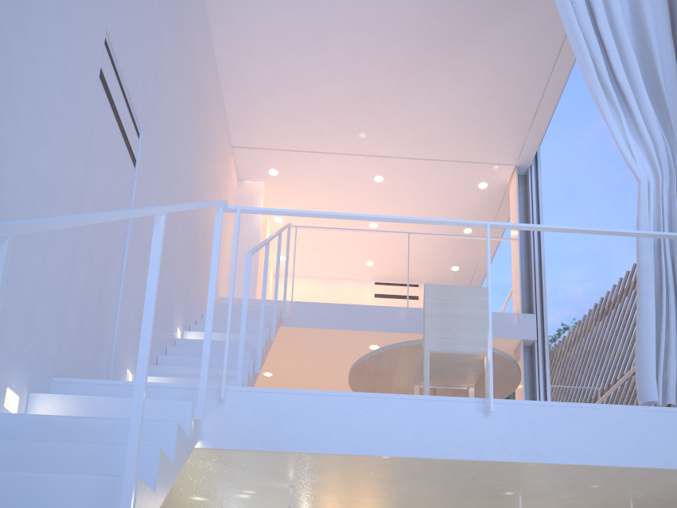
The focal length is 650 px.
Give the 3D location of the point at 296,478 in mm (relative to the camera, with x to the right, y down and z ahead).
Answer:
(-121, 593, 1736)

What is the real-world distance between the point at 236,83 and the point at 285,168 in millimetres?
645

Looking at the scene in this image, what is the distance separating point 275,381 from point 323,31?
198 cm

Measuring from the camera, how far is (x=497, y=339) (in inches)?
150

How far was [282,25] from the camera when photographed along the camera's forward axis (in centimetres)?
381

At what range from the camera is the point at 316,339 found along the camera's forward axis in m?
3.92

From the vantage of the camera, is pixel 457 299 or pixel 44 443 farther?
pixel 457 299

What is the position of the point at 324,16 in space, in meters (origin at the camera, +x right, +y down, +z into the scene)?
(-0.06, -1.06, 3.76)

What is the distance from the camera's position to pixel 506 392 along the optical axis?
2.37 meters

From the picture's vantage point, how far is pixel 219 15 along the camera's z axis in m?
3.79

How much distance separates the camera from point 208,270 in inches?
144

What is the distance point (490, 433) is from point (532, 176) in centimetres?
310

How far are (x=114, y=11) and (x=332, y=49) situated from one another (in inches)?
67.9

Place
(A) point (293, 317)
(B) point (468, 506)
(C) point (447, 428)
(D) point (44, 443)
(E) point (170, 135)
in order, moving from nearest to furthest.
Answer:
1. (D) point (44, 443)
2. (C) point (447, 428)
3. (B) point (468, 506)
4. (E) point (170, 135)
5. (A) point (293, 317)

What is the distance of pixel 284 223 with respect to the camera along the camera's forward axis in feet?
16.6

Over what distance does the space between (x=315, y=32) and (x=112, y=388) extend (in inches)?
103

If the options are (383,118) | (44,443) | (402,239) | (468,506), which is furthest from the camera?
(402,239)

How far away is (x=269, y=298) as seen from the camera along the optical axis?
16.8 ft

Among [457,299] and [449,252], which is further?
[449,252]

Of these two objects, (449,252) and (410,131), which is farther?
(449,252)

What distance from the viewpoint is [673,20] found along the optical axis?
2514 millimetres

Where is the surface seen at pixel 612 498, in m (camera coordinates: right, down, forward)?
(0.81, 0.68, 1.79)

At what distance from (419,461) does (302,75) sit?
2852 mm
